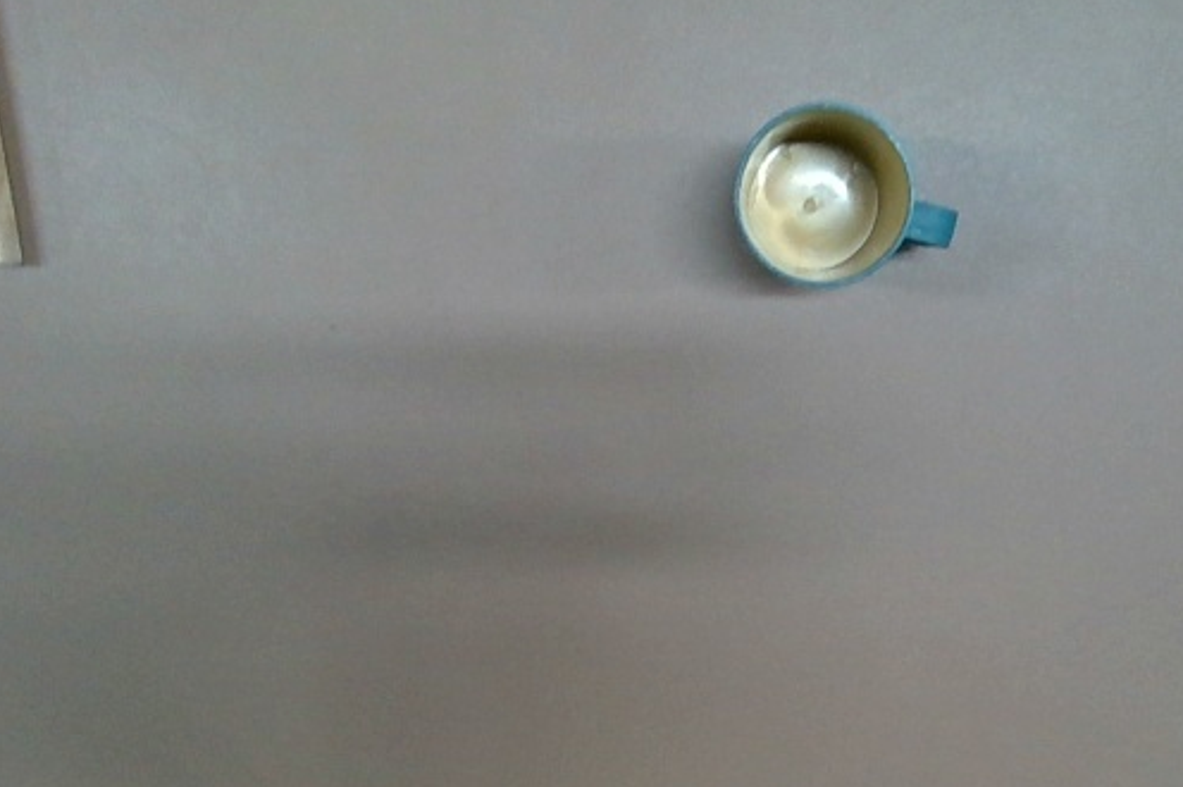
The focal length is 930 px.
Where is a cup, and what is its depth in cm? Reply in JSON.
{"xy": [831, 206], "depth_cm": 51.5}
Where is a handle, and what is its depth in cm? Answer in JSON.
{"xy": [931, 230], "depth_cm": 49.6}
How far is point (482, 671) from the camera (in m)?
0.612
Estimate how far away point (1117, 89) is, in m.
0.490
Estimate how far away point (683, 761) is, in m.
0.620
